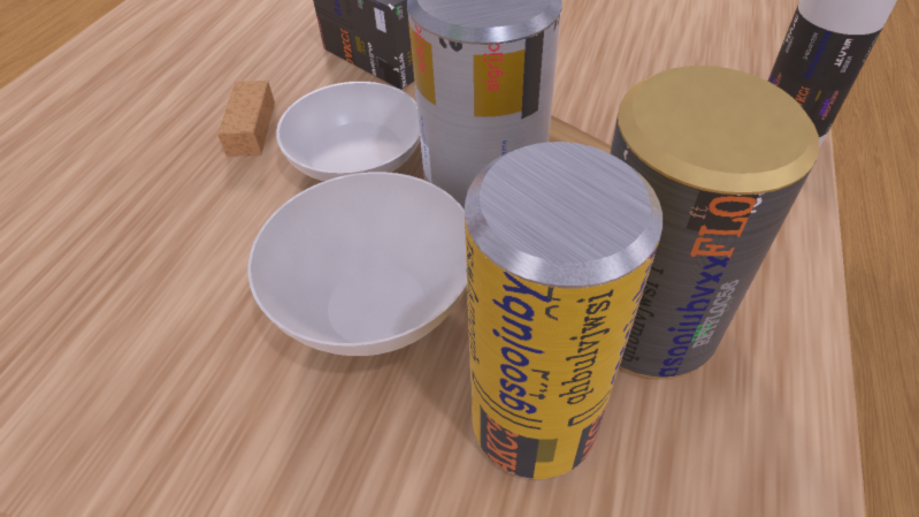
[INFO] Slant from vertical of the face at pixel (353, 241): 39 degrees
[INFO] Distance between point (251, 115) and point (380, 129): 7.7 cm
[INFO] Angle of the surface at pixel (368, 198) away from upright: 25 degrees
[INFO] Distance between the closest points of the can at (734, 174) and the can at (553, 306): 1.7 cm
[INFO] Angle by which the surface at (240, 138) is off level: 88 degrees
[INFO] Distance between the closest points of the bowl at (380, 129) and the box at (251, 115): 1.9 cm
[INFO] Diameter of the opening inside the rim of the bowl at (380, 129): 8.0 cm
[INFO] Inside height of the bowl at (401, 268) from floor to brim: 4.1 cm
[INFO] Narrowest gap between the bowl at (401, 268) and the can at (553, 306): 1.9 cm
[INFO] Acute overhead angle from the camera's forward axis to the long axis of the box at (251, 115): 0 degrees
